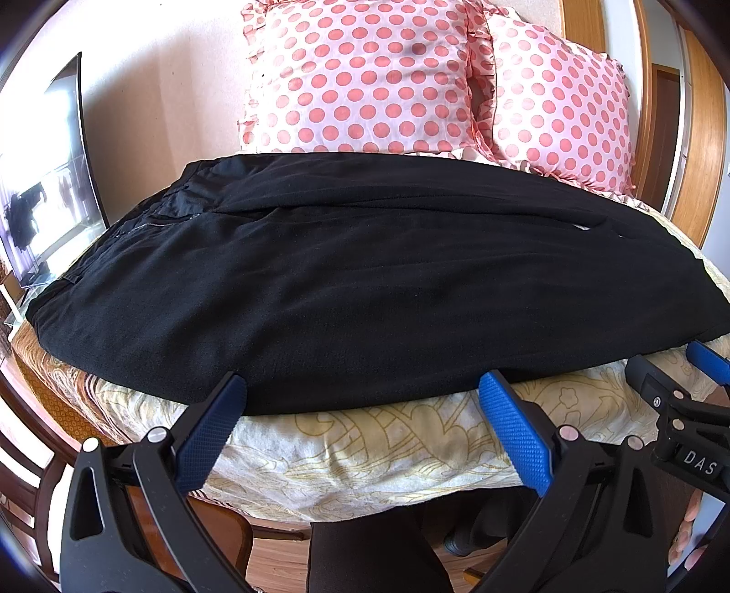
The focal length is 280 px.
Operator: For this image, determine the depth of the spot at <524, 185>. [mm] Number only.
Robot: 308
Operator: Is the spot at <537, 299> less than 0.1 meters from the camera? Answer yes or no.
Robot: No
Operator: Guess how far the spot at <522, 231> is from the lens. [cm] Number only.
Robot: 22.0
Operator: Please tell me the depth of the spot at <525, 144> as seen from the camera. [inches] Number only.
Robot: 16.2
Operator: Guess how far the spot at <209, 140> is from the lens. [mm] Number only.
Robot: 546
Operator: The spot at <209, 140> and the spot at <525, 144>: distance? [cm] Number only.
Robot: 72.0
